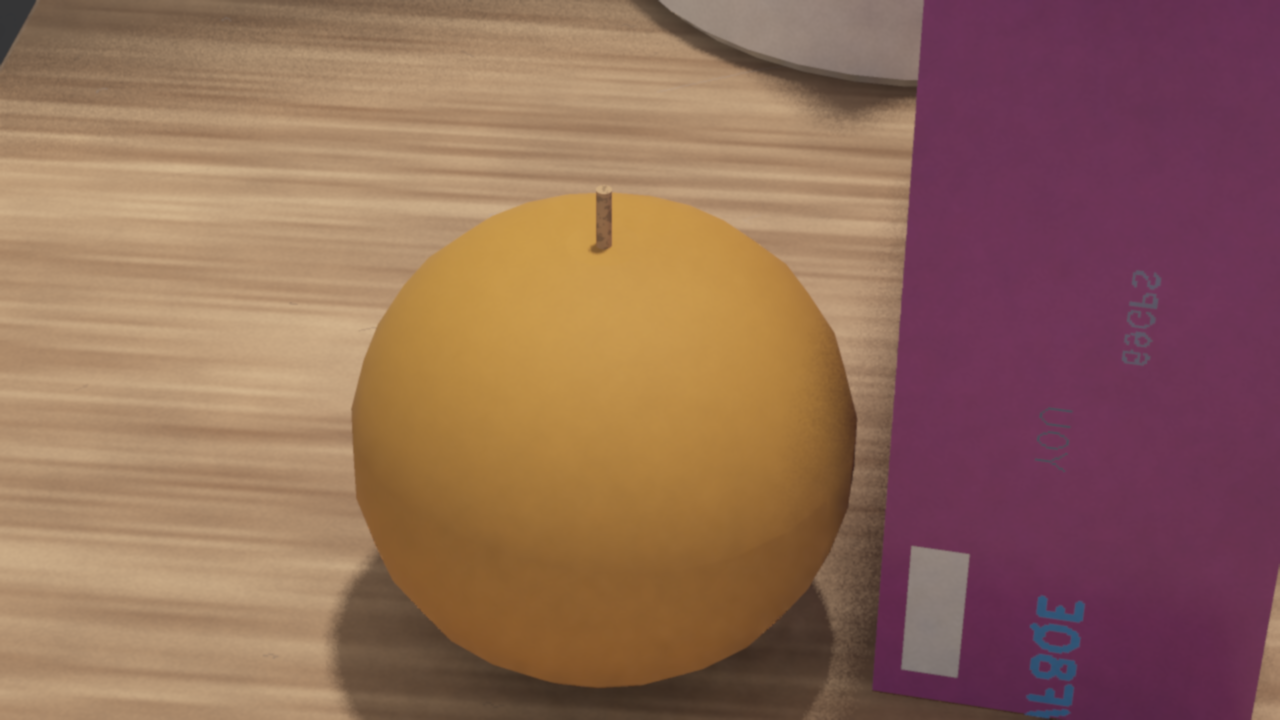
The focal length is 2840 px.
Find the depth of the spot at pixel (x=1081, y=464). 43.5cm
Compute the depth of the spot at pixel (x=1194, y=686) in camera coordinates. 45.5cm
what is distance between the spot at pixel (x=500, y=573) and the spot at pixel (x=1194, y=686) 11.4cm
